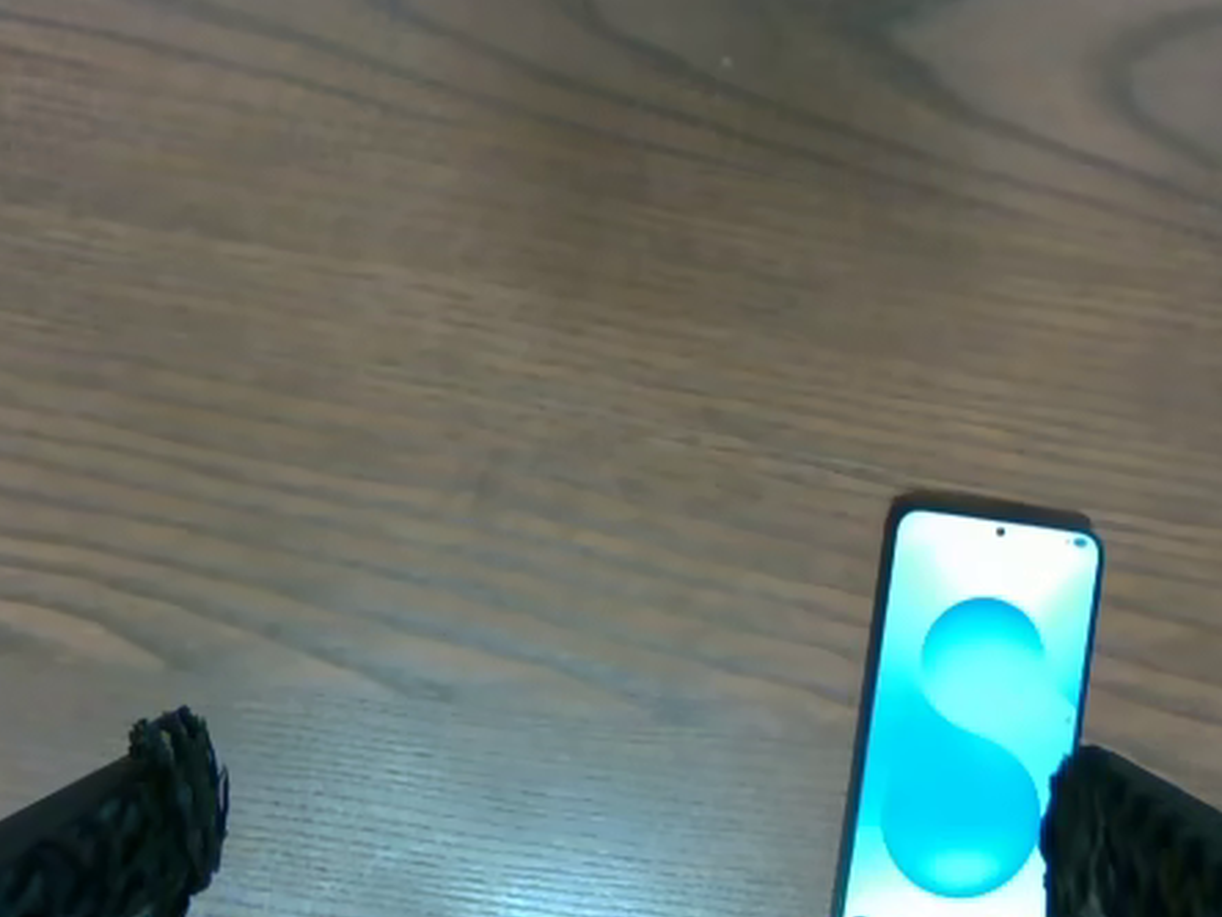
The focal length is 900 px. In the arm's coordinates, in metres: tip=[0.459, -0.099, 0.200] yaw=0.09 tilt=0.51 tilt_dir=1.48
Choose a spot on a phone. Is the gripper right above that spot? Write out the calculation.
Phone: at (978, 654)
Going straight down, the gripper lands at: (566, 610)
Offset right in the image ≈ 0.140 m
Offset up in the image ≈ -0.014 m
Image right, in the arm's axes = (cos(yaw), sin(yaw)) = (cos(0.09), sin(0.09)) = (0.996, 0.090)
Image up, in the arm's axes = (-sin(yaw), cos(yaw)) = (-0.090, 0.996)
Move = offset right × image right + offset up × image up = 0.140 × (0.996, 0.090) + (-0.014) × (-0.090, 0.996) = (0.141, -0.001) m
Goal = tip + move = (0.459, -0.099) + (0.141, -0.001) = (0.600, -0.100) m
Distance to move = √(0.141² + (-0.001)²) = 0.141 m
Lined up (within 0.02 m)? 0.141 ≥ 0.02, so no
